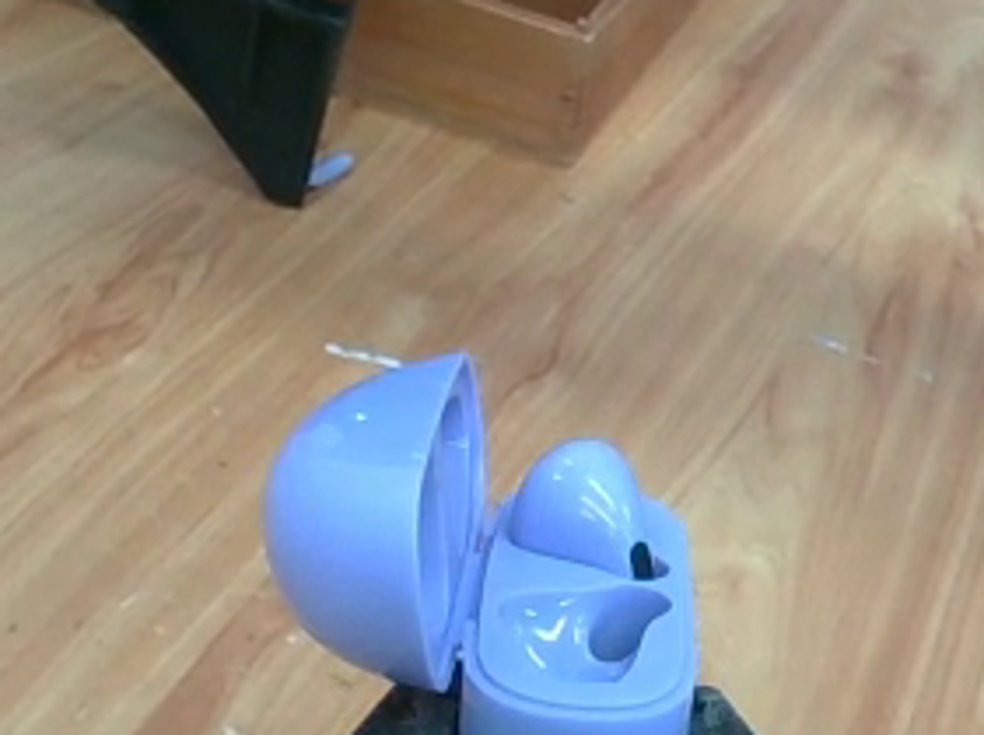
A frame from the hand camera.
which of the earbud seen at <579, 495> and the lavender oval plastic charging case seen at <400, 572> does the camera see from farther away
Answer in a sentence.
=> Given the earbud seen at <579, 495> and the lavender oval plastic charging case seen at <400, 572>, the farther one from the lens is the earbud.
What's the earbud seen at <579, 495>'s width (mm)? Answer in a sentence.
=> The earbud seen at <579, 495> has a width of 12 millimeters.
